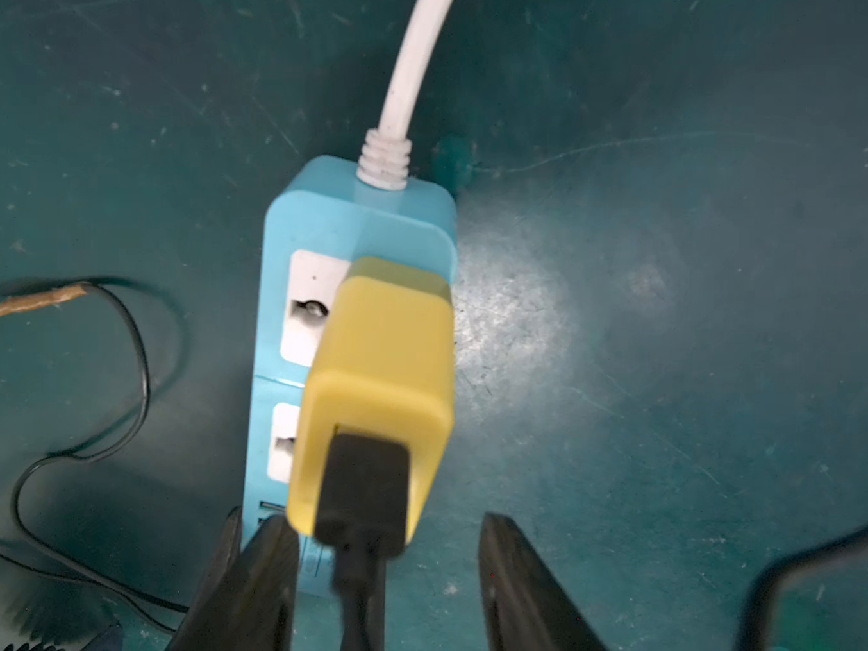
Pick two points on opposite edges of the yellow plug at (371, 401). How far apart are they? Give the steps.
Physical span: about 2.8 cm
Edges: (303, 390), (452, 414)
Span in the image = sqrt((452 - 303)^2 + (414 - 390)^2) = 151 px
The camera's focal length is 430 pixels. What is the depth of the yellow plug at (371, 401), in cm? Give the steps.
Depth = focal length * physical span / span in the image = 430 * 2.8 / 151 = 8.0 cm
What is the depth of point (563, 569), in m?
0.20
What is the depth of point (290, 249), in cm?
10.9
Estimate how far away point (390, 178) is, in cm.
11.1
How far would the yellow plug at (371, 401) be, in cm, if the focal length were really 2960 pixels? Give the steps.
Depth = focal length * physical span / span in the image = 2960 * 2.8 / 151 = 54.9 cm
